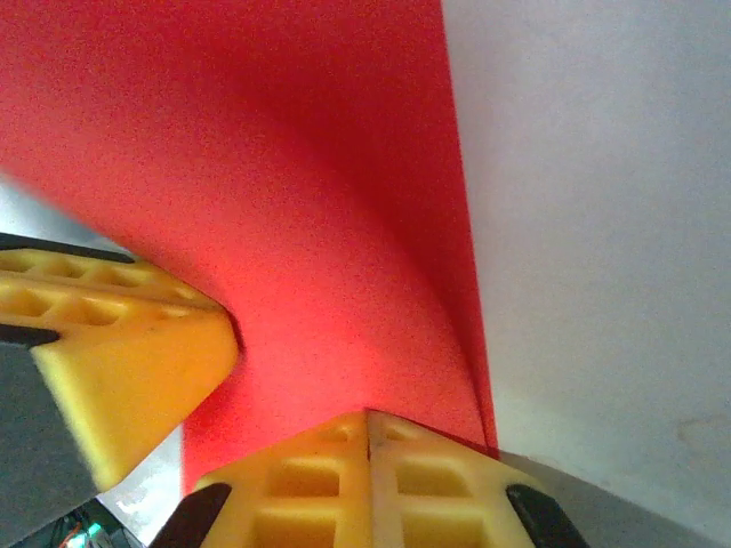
- Of the point at (195, 306) and the point at (209, 436), which is a longer way from the camera?
= point at (209, 436)
- What's the camera depth reading for the point at (98, 369), in inches? Roughly is fine. Leave out the unit.
= 3
- depth of the point at (474, 39)
[inches] Roughly is fine. Leave out the unit.
= 2
